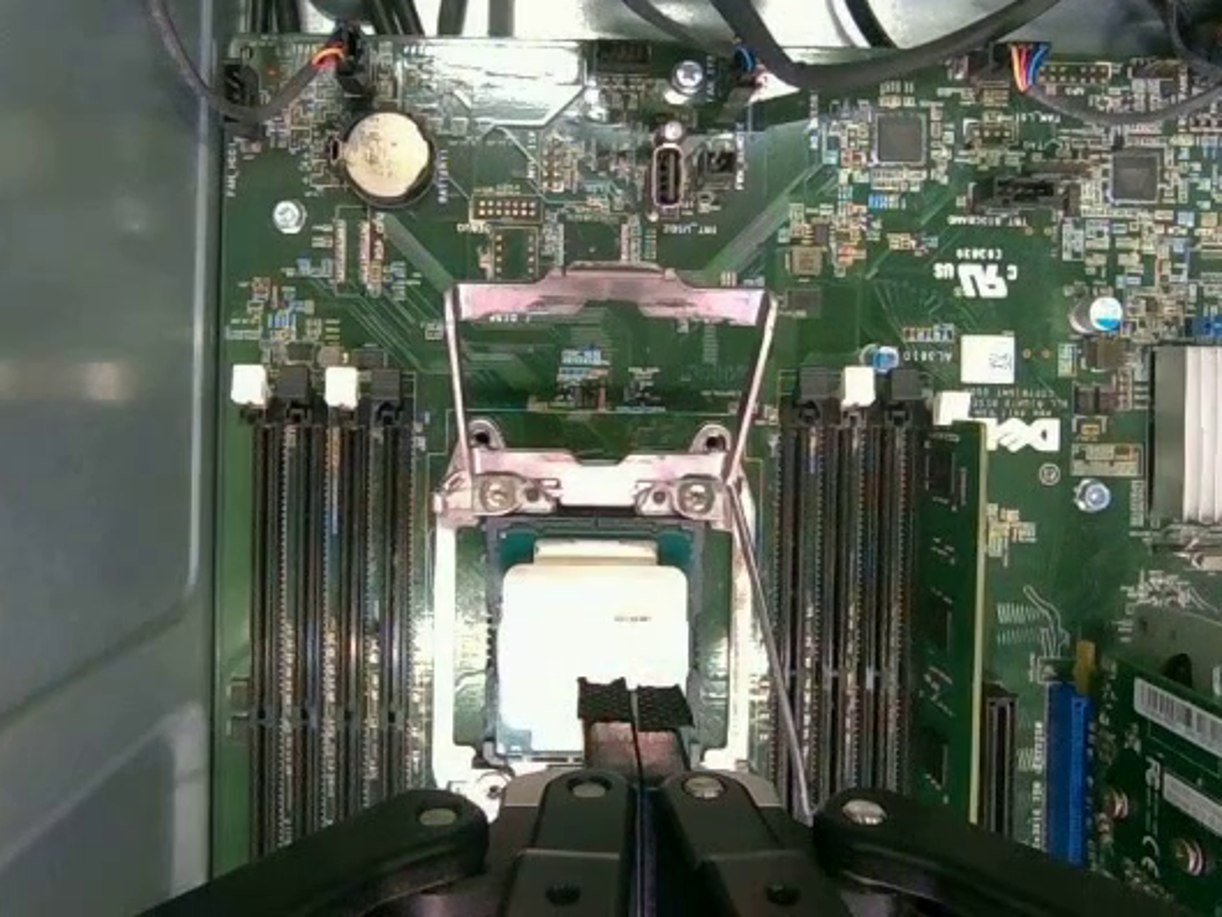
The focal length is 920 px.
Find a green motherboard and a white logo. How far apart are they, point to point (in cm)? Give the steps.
Green motherboard: pixel (948, 245), depth ≈ 22.4 cm
White logo: pixel (1015, 433), depth ≈ 22.4 cm
Gap across the image ≈ 4.9 cm
Depth gap = 22.4 - 22.4 = 0.0 cm
Total distance = sqrt(gap across the image^2 + depth gap^2) = sqrt(4.9^2 + 0.0^2) = 4.9 cm
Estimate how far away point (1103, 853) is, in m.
0.207
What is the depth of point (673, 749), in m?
0.134
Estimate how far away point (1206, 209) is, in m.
0.225
